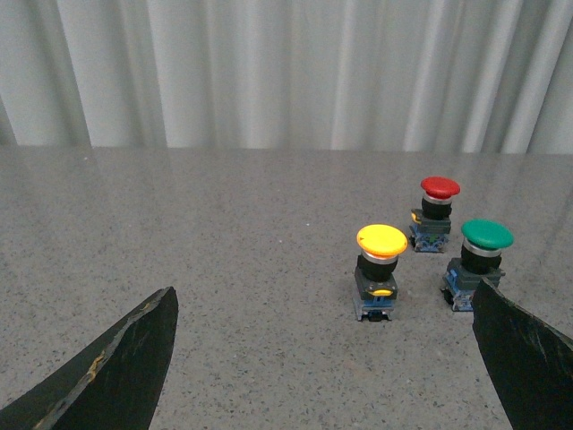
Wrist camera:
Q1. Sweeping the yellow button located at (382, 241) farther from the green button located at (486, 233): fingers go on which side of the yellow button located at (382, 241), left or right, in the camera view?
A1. right

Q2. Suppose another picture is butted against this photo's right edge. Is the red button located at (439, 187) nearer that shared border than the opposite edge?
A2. yes

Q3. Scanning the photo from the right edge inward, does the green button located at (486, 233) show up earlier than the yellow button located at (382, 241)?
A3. yes

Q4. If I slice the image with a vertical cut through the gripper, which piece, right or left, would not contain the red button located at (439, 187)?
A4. left

